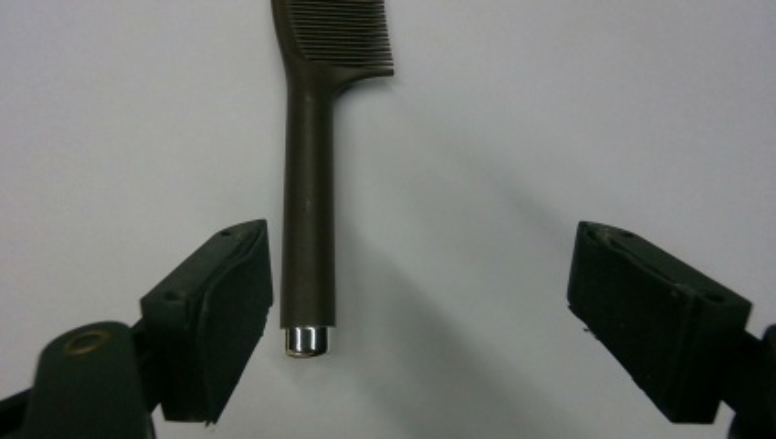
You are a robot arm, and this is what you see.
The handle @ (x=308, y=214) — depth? Depth: 13.7 cm.
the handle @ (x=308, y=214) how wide About 1.7 cm, judging by the image.
